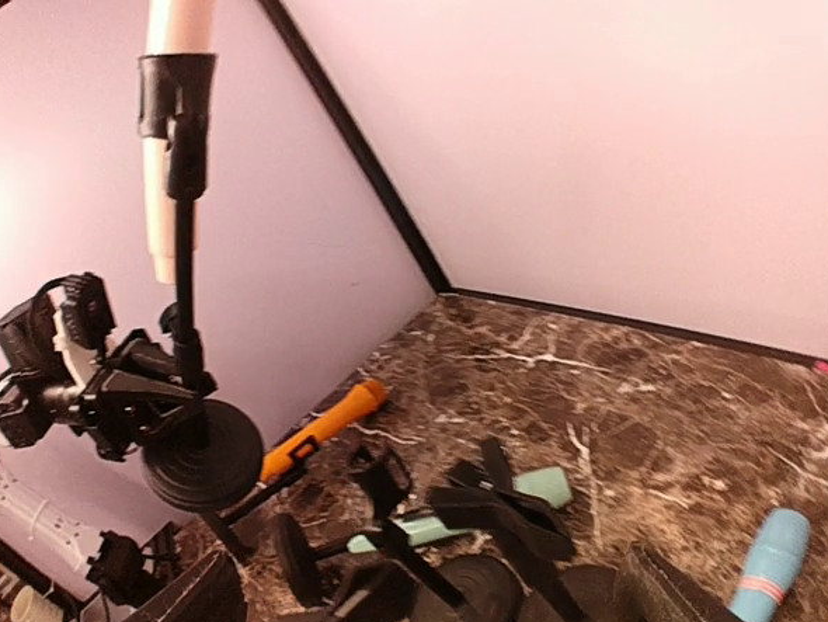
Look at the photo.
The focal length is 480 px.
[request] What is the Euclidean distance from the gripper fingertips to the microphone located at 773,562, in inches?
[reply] about 12.5 inches
